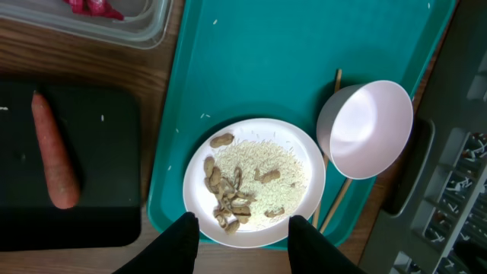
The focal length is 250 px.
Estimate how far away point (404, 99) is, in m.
0.291
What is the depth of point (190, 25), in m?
0.256
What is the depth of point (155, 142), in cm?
29.6
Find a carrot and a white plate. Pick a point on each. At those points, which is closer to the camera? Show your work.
Carrot: pixel (63, 186), depth ≈ 26.4 cm
White plate: pixel (254, 129), depth ≈ 30.6 cm
Depths: 26.4 < 30.6
Closer to the camera: carrot
